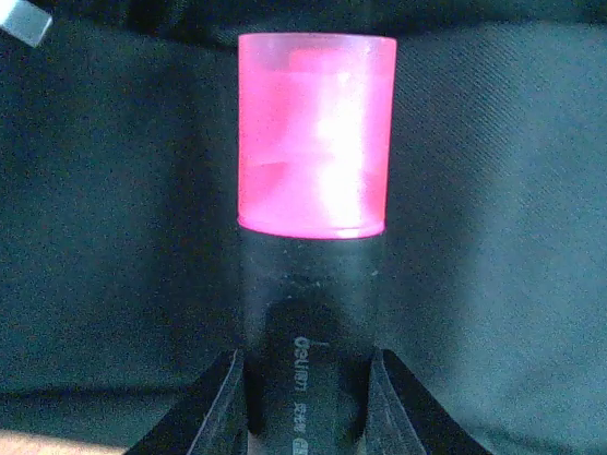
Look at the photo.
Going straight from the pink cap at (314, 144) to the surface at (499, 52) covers 67 mm.
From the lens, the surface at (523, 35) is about 107 mm away.
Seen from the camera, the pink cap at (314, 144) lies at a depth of 74 mm.
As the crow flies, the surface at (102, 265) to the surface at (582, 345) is 149 mm.
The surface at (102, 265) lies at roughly 130 mm from the camera.
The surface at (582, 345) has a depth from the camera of 130 mm.
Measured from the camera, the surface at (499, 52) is 108 mm away.
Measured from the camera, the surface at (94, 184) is 129 mm away.
